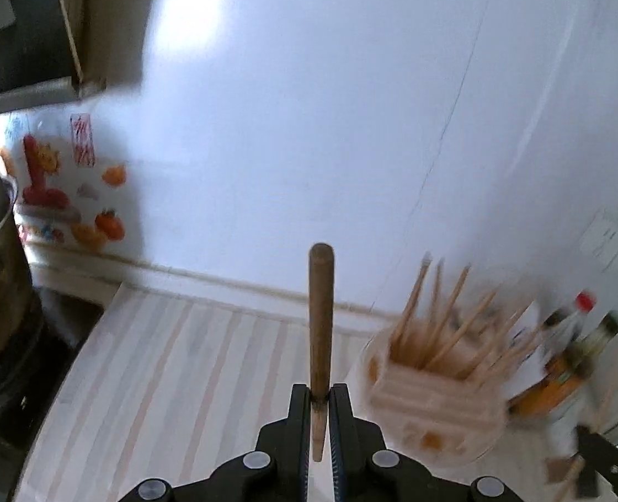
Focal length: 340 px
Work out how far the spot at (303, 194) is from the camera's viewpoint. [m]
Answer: ~0.413 meters
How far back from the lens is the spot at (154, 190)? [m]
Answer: ~0.428 meters
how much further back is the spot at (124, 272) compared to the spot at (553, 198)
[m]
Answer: ~0.164 meters
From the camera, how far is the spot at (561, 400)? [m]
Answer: ~0.366 meters
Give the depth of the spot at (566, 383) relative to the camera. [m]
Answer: ~0.346 meters
